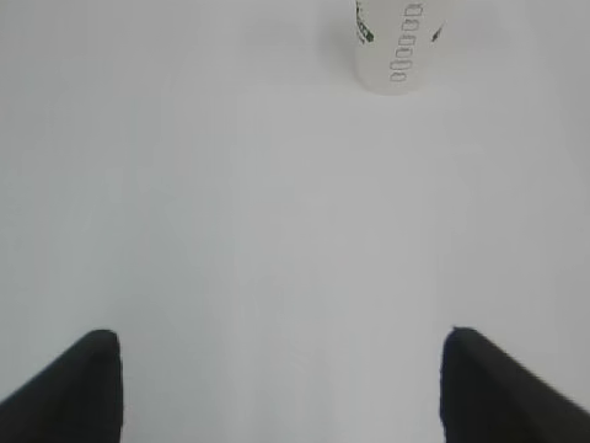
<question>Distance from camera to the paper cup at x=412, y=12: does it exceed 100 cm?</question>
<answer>No</answer>
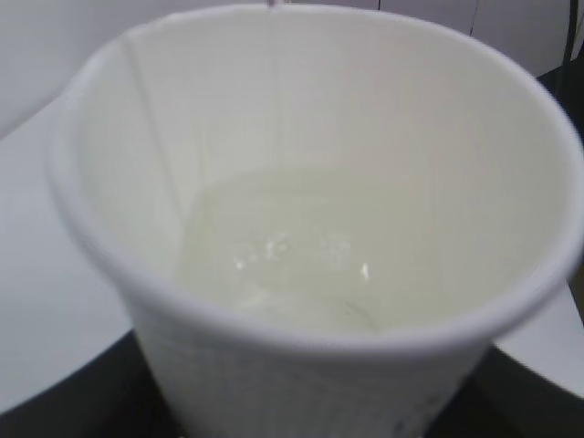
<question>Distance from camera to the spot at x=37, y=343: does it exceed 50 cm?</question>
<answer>No</answer>
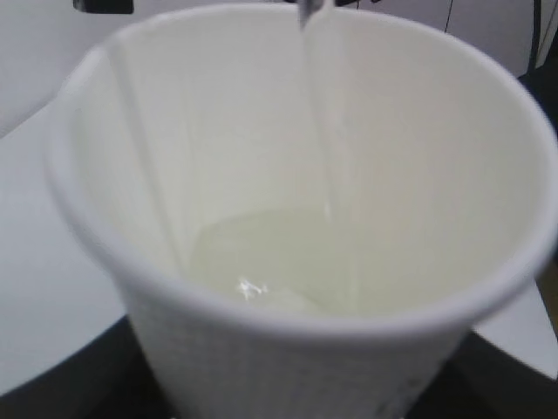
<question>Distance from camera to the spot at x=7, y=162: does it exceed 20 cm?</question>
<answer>Yes</answer>
